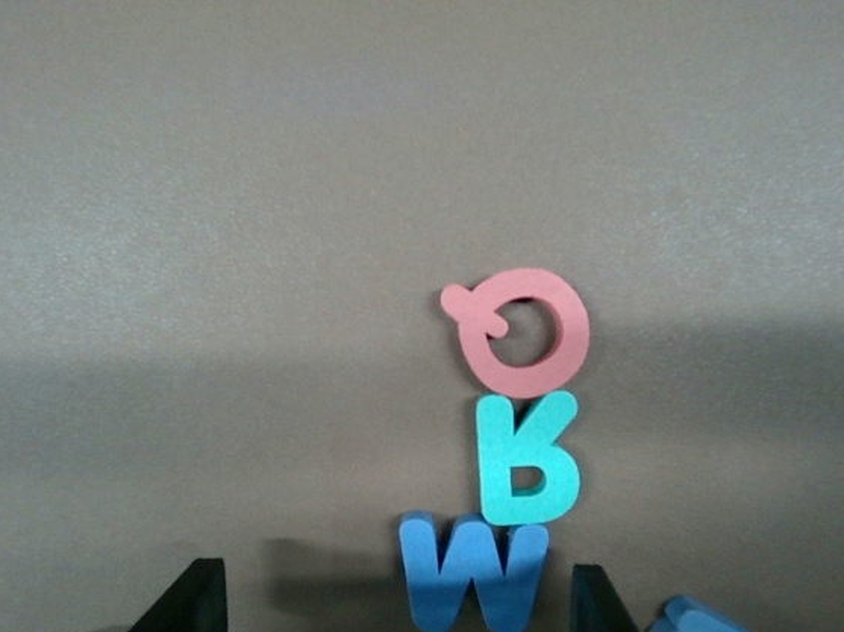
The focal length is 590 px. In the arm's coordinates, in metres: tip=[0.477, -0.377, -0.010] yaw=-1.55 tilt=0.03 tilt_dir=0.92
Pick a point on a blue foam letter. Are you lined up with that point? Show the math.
Blue foam letter: pixel (437, 590)
Spot straight below the gripper: (399, 592)
Error right in the picture ≈ 0.010 m
Error up in the picture ≈ 0.007 m
Picture right, in the arm's axes = (cos(yaw), sin(yaw)) = (cos(-1.55), sin(-1.55)) = (0.021, -1.000)
Picture up, in the arm's axes = (-sin(yaw), cos(yaw)) = (1.000, 0.021)
Move = error right × picture right + error up × picture up = 0.010 × (0.021, -1.000) + 0.007 × (1.000, 0.021) = (0.007, -0.010) m
New position = tip + move = (0.477, -0.377) + (0.007, -0.010) = (0.484, -0.387) m
Length of the move = √(0.007² + (-0.010)²) = 0.012 m
Lined up (within 0.02 m)? 0.012 < 0.02, so yes
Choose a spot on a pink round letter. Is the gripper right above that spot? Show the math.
Pink round letter: pixel (473, 306)
Spot straight below the gripper: (399, 592)
Error right in the picture ≈ 0.021 m
Error up in the picture ≈ 0.079 m
Picture right, in the arm's axes = (cos(yaw), sin(yaw)) = (cos(-1.55), sin(-1.55)) = (0.021, -1.000)
Picture up, in the arm's axes = (-sin(yaw), cos(yaw)) = (1.000, 0.021)
Move = error right × picture right + error up × picture up = 0.021 × (0.021, -1.000) + 0.079 × (1.000, 0.021) = (0.079, -0.019) m
New position = tip + move = (0.477, -0.377) + (0.079, -0.019) = (0.556, -0.396) m
Length of the move = √(0.079² + (-0.019)²) = 0.081 m
Lined up (within 0.02 m)? 0.081 ≥ 0.02, so no
